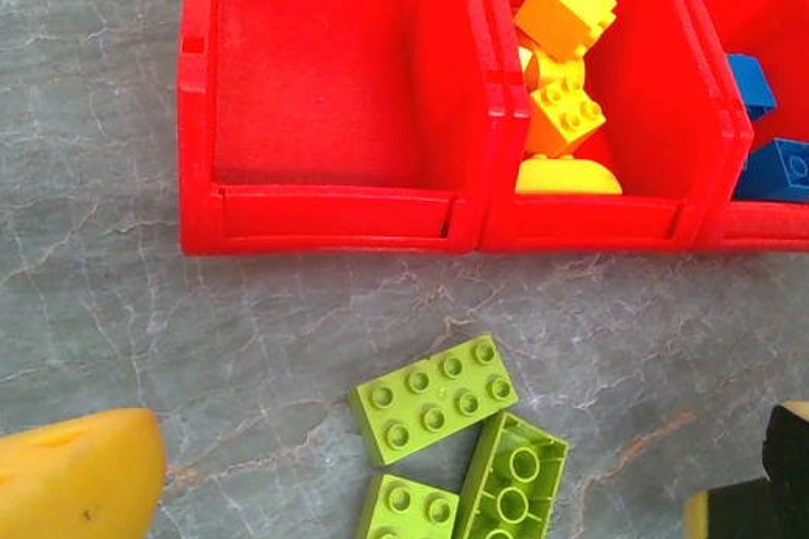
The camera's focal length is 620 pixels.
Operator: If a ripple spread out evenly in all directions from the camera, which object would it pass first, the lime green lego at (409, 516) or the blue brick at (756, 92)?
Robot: the lime green lego
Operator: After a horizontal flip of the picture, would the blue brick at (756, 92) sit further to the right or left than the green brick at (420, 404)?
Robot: left
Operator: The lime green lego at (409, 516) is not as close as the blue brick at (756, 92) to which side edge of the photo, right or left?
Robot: right
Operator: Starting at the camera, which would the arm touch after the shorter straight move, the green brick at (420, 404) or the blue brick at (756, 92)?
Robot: the green brick
